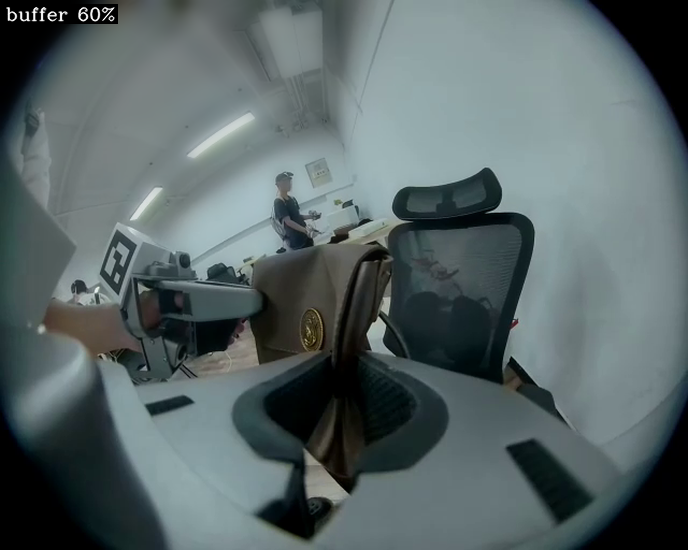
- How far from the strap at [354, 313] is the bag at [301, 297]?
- 2.2 in
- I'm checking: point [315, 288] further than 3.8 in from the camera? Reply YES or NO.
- YES
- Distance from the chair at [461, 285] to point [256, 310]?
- 21.8 in
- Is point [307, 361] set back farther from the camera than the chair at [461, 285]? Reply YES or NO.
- NO
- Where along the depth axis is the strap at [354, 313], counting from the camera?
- 3.7 in
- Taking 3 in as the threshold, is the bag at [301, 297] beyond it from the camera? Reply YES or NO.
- YES
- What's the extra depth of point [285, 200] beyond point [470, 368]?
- 59.1 in
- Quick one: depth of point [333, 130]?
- 104.9 in
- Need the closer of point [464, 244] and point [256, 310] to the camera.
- Point [256, 310]
